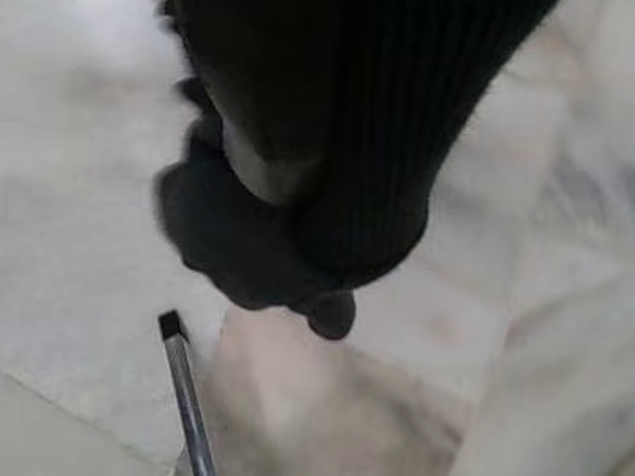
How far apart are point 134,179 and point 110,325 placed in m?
0.153

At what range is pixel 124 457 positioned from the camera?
2.133ft

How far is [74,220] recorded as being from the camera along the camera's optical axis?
0.611m

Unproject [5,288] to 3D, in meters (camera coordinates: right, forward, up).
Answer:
(-0.317, 0.612, -0.051)

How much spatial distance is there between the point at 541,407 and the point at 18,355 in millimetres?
567

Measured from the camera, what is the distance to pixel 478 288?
67.2 cm

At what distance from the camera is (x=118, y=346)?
2.078ft

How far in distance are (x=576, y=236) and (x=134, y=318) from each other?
1.551ft

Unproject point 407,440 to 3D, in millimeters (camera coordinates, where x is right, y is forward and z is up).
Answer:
(99, 686, -223)

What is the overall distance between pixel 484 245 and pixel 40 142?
0.464 metres

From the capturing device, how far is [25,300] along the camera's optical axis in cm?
61.6

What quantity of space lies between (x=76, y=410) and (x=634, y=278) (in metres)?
0.615

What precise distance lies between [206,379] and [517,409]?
344 millimetres

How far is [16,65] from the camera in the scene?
584mm

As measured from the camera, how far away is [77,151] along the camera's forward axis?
602mm

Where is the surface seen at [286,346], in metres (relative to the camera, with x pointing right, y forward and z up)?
(-0.033, 0.654, -0.114)

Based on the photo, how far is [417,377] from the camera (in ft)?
2.222

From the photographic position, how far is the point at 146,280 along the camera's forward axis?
62.8cm
